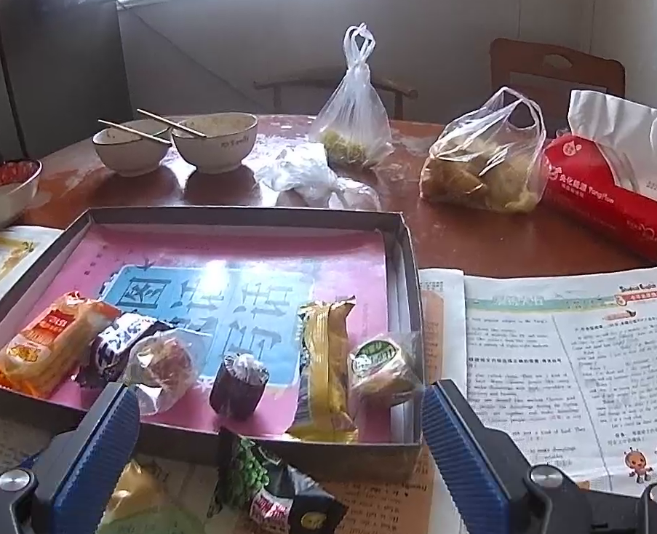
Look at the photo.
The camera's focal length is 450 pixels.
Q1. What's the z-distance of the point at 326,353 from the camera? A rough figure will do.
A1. 25 centimeters

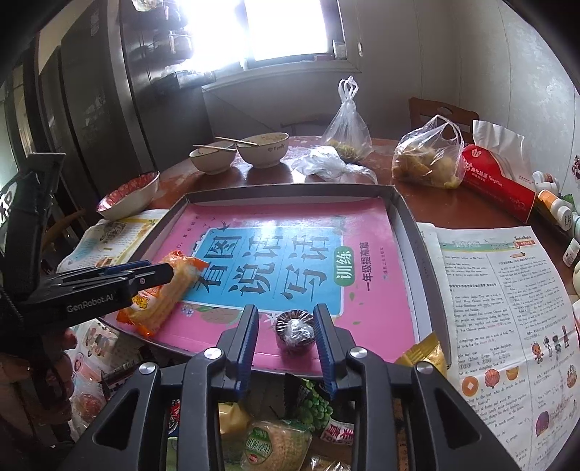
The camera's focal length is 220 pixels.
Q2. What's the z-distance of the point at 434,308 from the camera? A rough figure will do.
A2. 14 centimeters

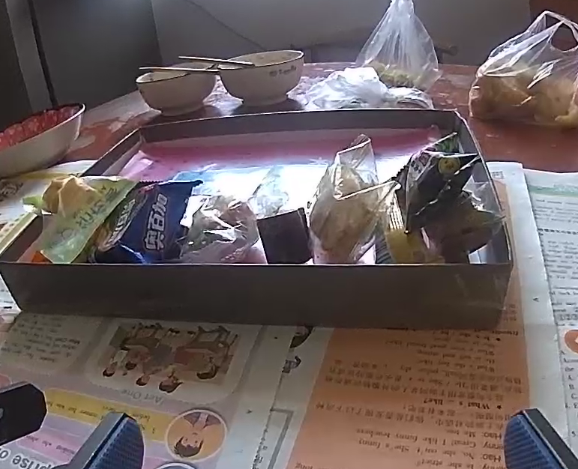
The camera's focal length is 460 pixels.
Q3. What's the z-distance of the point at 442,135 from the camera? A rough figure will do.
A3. 37 centimeters

